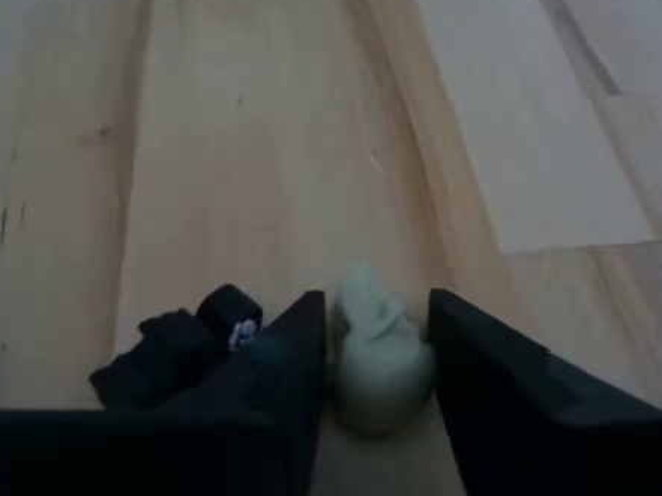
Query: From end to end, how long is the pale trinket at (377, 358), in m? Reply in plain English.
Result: around 0.031 m
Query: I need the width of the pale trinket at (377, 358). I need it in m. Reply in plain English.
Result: Close to 0.020 m.
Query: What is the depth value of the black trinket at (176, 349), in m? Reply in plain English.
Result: Close to 0.093 m.
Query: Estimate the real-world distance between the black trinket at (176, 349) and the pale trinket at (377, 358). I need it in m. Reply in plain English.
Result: Just about 0.039 m.
